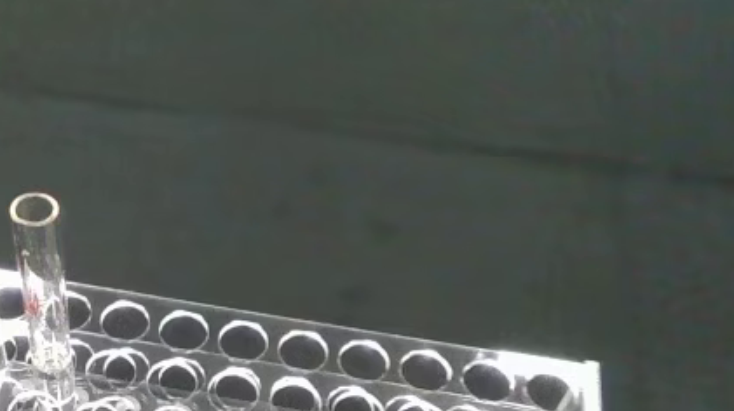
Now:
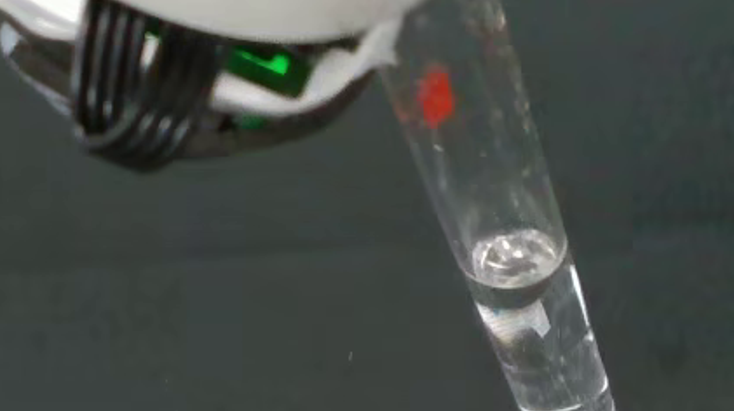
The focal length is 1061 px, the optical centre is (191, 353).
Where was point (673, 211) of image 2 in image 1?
[433, 131]
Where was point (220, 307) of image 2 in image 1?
[97, 134]
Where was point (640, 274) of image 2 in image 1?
[393, 170]
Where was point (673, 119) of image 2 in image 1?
[461, 63]
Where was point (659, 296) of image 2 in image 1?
[399, 188]
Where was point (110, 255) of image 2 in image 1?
[25, 78]
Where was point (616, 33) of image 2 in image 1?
out of view
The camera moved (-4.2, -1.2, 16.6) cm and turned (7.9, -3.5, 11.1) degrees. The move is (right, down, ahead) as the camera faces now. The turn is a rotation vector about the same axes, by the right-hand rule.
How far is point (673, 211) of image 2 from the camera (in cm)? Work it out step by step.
In image 1: (433, 131)
Lens distortion: small
Corrected for the turn = (433, 131) rotated by (-7.9, 3.5, -11.1) degrees = (463, 229)
Disparity in x = 463 - 673 = -210 px
Pixels from centre = 463 - 191 = 272 px
Depth = (focal length · move right - pixels from centre · move ahead) / disparity = (1061 · (-4.2) - 272 · 16.6) / (-210) = (-4456.2 - 4515.2) / (-210) = -8971.4 / (-210) = 42.7 cm
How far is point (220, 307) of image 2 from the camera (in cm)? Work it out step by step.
In image 1: (97, 134)
Lens distortion: small
Corrected for the turn = (97, 134) rotated by (-7.9, 3.5, -11.1) degrees = (137, 298)
Disparity in x = 137 - 220 = -83 px
Pixels from centre = 137 - 191 = -54 px
Depth = (focal length · move right - pixels from centre · move ahead) / disparity = (1061 · (-4.2) - (-54) · 16.6) / (-83) = (-4456.2 - (-896.4)) / (-83) = -3559.8 / (-83) = 42.9 cm
